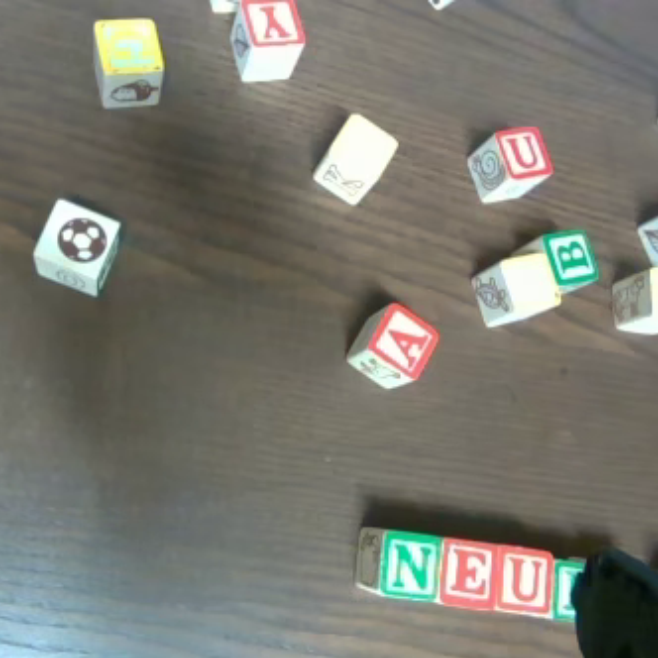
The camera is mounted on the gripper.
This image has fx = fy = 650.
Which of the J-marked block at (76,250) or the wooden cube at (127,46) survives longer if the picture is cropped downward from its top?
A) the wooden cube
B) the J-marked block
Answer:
B)
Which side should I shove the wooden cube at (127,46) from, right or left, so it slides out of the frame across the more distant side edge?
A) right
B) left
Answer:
B)
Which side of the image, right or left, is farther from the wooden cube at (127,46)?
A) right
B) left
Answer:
A)
